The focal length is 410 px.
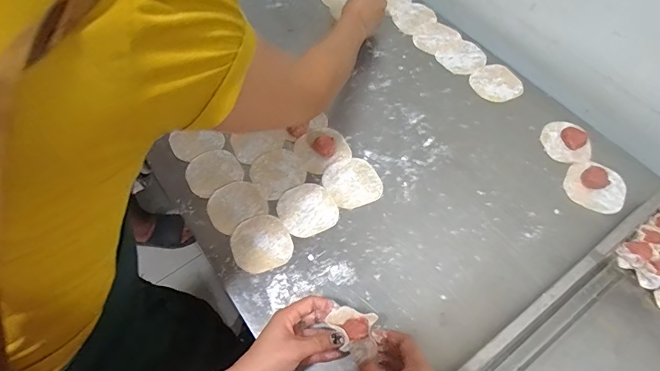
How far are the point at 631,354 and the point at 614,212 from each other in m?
0.193

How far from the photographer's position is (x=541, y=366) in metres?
0.485

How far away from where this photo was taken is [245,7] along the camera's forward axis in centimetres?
77.6

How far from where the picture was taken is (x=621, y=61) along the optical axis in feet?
2.088

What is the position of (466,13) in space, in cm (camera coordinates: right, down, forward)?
(25.2, -31.8, 75.5)

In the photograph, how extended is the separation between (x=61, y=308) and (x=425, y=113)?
0.557 m

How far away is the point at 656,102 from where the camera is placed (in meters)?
0.623

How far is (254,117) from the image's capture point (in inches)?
17.44

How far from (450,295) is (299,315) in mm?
202

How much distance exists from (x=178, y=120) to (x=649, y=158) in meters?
0.695

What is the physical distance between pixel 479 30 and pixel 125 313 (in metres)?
0.716

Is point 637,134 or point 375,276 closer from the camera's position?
point 375,276

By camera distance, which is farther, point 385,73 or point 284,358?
point 385,73

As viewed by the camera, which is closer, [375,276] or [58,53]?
[58,53]

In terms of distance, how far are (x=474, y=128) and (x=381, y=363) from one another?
404 mm

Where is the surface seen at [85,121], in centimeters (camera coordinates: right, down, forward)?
(-14.9, -3.9, 25.0)

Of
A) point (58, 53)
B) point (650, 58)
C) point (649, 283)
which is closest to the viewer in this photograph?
point (58, 53)

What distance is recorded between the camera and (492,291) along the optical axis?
20.82 inches

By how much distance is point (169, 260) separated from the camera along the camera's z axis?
1.365m

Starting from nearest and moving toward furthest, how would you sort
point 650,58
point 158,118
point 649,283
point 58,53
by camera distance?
point 58,53 < point 158,118 < point 649,283 < point 650,58

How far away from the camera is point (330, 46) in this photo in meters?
0.549

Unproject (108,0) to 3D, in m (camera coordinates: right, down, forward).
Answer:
(-0.130, -0.108, 0.239)

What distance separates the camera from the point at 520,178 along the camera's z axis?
61.2cm
